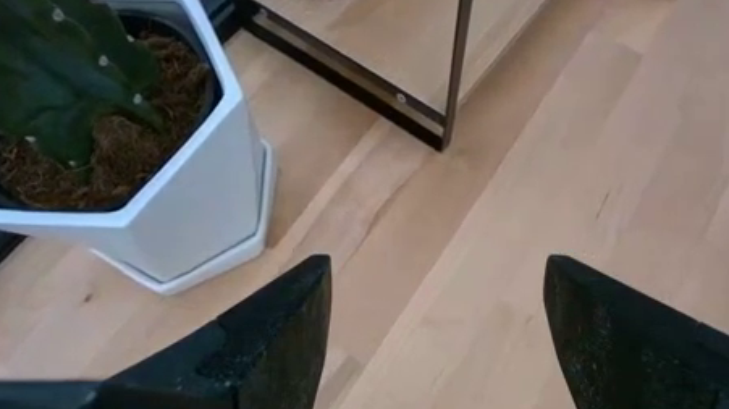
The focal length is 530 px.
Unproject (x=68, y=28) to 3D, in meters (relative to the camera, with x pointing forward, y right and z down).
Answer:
(0.188, -0.106, -0.063)

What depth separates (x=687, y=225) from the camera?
1.131ft

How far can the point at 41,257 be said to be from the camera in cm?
36.2

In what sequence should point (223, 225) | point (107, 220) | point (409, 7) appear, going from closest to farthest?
point (107, 220), point (223, 225), point (409, 7)

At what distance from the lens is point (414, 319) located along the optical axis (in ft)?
1.09

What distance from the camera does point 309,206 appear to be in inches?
14.44

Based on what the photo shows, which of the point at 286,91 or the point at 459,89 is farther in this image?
the point at 286,91

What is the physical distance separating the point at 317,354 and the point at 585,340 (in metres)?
0.05

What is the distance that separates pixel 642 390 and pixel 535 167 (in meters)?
0.32

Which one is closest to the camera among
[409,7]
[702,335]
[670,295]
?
[702,335]

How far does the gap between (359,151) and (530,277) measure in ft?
0.49

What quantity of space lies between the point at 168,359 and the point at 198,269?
0.27 meters

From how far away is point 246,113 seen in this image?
25.0 cm

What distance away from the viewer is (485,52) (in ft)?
1.17

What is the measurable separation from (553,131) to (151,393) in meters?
0.38

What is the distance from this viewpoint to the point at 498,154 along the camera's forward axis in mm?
375

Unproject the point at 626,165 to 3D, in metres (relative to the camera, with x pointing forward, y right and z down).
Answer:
(0.366, 0.188, -0.028)

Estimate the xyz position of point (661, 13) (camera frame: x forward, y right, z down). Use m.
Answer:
(0.420, 0.250, -0.160)

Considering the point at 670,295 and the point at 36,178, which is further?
the point at 670,295

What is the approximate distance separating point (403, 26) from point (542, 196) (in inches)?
6.13

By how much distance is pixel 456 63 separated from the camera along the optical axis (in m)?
0.29

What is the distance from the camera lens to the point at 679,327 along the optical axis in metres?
0.07

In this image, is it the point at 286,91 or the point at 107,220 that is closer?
the point at 107,220
